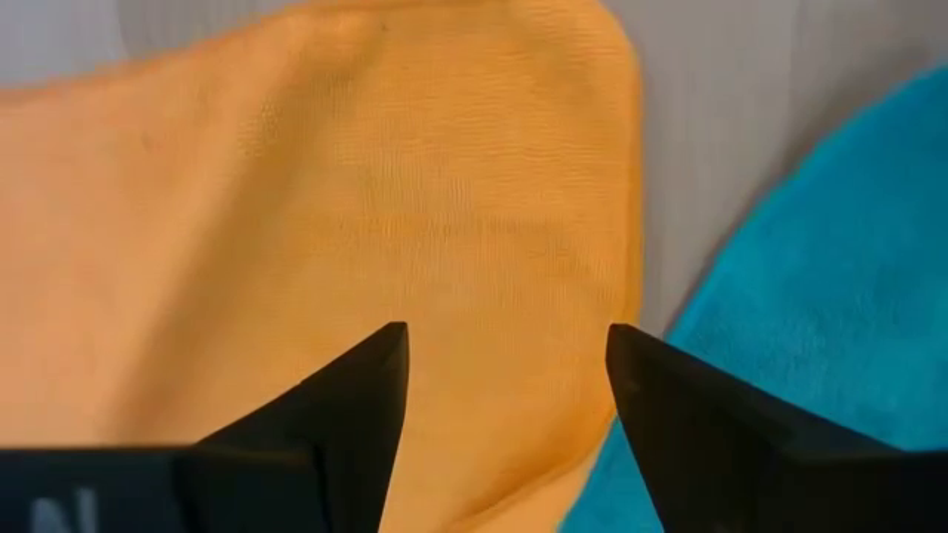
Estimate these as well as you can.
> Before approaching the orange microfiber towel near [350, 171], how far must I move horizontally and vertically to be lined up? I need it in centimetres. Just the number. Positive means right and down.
[-5.5, -2.8]
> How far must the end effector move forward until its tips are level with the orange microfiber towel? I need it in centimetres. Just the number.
7.9
